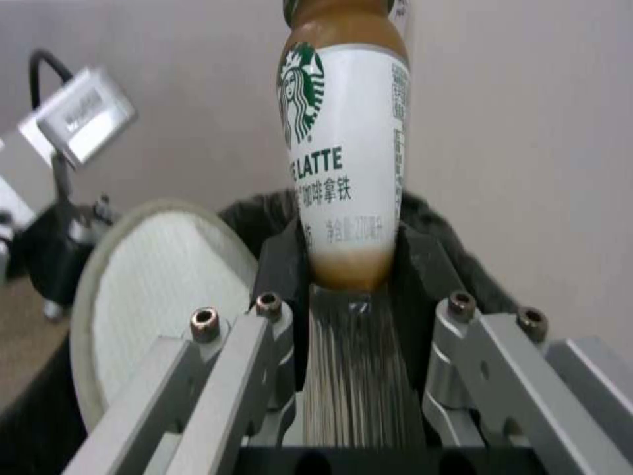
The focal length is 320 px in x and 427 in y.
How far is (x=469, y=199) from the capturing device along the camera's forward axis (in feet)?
2.34

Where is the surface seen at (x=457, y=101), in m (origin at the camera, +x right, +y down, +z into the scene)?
(0.303, -0.222, 0.688)

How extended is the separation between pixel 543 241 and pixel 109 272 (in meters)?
0.66

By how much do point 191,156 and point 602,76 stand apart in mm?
744

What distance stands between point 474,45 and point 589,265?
35.9cm

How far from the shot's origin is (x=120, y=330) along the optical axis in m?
0.19

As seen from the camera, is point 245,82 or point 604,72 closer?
point 604,72

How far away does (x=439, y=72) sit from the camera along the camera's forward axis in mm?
712

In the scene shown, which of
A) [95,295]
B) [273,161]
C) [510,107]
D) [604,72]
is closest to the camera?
[95,295]

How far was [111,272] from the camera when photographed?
0.646 ft

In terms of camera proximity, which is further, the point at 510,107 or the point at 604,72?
the point at 510,107

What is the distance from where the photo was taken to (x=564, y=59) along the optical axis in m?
0.49

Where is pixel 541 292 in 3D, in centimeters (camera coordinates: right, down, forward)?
(42.6, 7.6, 60.4)

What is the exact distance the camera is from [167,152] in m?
0.70

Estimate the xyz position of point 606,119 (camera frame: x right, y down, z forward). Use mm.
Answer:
(418, -129, 460)

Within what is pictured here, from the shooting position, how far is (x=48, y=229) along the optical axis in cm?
21.8

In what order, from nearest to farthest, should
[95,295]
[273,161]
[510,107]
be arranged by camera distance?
[95,295]
[510,107]
[273,161]

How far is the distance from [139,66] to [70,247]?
47.8 cm

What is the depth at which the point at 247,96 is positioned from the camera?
28.59 inches

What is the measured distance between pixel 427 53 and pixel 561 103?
30.6cm

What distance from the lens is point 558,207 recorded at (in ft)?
1.79

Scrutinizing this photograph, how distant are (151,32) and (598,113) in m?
0.73

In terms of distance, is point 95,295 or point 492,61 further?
point 492,61
